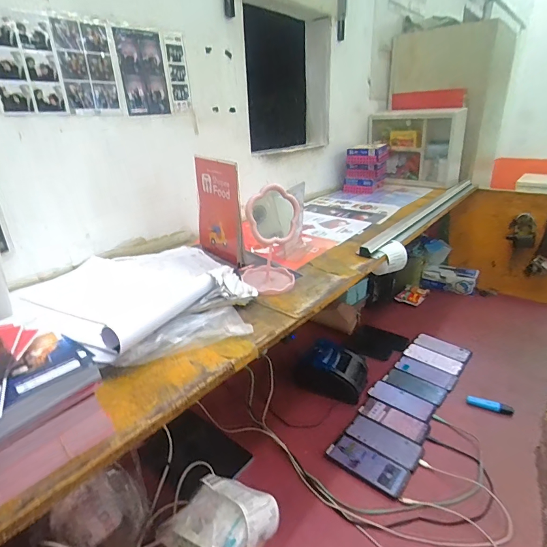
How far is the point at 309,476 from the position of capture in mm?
797

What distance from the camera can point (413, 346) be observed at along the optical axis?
1.206m

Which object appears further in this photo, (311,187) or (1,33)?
(311,187)

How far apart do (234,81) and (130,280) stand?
594mm

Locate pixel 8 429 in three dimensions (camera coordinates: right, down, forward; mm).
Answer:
(-217, 127, 298)

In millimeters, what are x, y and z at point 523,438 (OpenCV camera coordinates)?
(606, 400, 881)

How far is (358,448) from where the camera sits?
0.850 meters

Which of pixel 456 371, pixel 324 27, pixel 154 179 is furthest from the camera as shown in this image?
pixel 324 27

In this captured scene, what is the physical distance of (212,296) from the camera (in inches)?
23.04

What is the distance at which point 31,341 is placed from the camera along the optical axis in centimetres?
35.1

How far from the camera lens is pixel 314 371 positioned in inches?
41.63

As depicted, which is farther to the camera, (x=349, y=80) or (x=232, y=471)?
(x=349, y=80)

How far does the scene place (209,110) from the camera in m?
0.895

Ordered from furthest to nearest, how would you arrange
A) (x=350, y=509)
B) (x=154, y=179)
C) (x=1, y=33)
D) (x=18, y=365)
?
1. (x=154, y=179)
2. (x=350, y=509)
3. (x=1, y=33)
4. (x=18, y=365)

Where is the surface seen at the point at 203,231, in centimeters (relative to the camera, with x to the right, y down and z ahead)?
(-16.2, -9.8, 84.7)

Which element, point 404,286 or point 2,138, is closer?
point 2,138

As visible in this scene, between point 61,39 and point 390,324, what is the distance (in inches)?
50.84

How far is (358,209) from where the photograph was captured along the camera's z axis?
1176mm

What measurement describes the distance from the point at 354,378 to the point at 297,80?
1048 mm

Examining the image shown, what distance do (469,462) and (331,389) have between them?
0.359m

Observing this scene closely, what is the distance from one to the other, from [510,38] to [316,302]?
1578mm

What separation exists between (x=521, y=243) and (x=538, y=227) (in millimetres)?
81

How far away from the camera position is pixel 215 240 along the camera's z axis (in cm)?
81.6
